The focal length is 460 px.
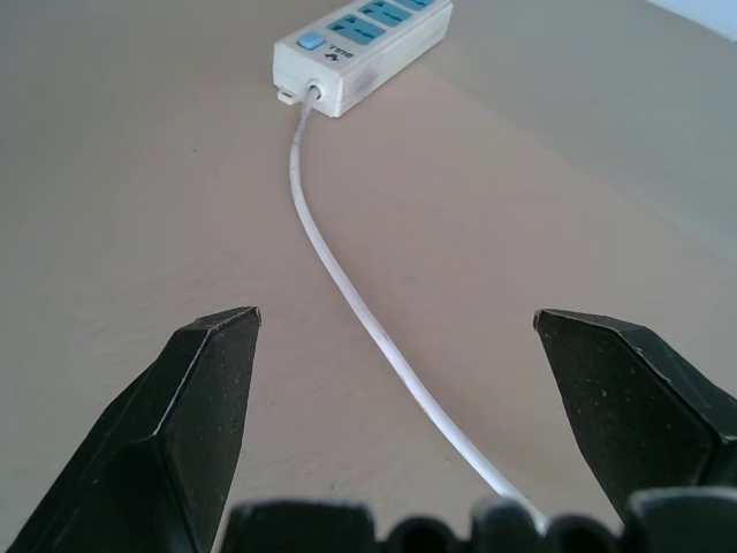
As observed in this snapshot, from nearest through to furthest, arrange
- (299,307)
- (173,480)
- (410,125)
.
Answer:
(173,480) < (299,307) < (410,125)

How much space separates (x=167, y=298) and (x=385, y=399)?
0.391ft

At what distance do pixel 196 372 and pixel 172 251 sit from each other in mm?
193

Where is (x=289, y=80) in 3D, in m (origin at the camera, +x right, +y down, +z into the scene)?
(-0.052, -0.140, 0.323)

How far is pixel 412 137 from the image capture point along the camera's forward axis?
34.0 cm

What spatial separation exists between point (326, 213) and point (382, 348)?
0.09 metres

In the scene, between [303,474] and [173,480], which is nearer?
[173,480]

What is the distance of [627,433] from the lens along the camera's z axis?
0.237 feet

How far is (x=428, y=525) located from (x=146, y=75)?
35.7 cm

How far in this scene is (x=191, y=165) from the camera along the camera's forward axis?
0.920ft

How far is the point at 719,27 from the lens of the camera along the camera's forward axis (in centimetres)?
52.3

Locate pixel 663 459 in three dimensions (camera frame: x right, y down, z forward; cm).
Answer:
(4.4, 2.6, 6.5)

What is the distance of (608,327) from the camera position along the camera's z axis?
3.07 inches

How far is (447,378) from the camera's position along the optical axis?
0.23m

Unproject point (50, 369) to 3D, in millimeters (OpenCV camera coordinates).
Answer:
(-138, 41, 198)

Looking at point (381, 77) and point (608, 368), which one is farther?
point (381, 77)

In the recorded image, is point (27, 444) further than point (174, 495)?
Yes

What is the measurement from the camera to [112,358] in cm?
20.6

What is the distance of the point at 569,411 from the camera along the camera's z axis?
0.09 metres

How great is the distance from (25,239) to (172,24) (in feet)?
0.75

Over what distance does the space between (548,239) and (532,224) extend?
15mm

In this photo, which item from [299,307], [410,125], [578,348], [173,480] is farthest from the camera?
[410,125]

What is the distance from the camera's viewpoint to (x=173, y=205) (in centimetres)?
26.1
